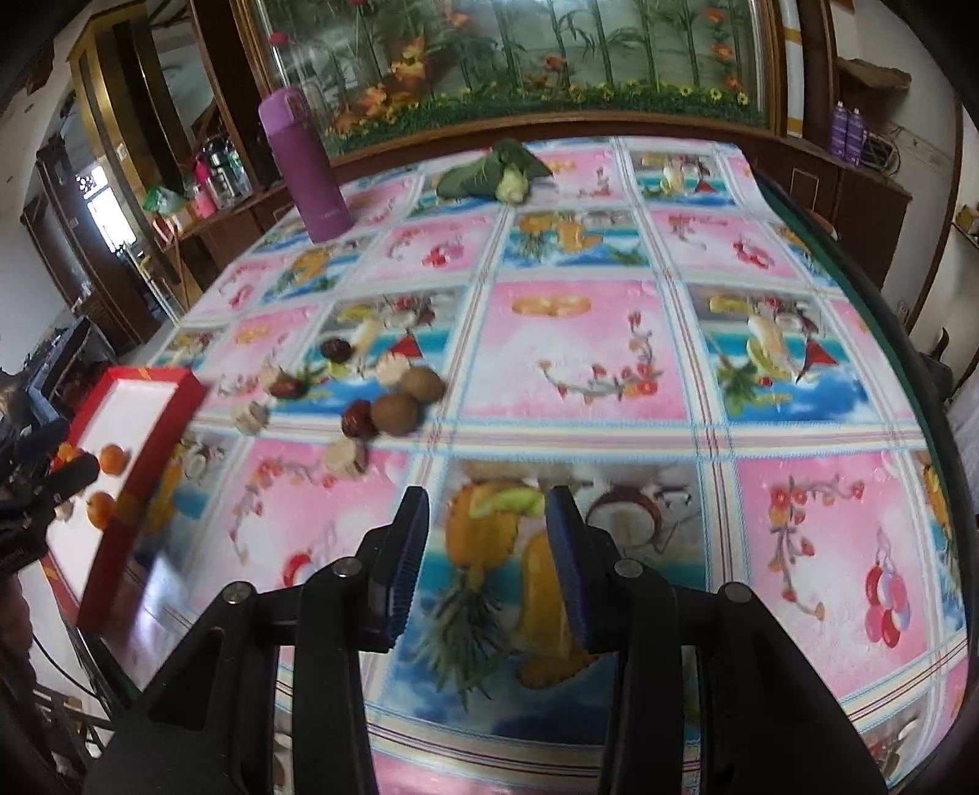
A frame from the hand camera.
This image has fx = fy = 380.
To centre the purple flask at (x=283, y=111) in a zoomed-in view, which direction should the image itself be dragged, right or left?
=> Right.
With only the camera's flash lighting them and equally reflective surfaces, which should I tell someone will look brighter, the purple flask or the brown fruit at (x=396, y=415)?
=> The brown fruit.
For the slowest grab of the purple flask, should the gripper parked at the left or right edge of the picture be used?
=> Right.
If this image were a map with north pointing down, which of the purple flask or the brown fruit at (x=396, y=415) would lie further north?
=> The brown fruit.
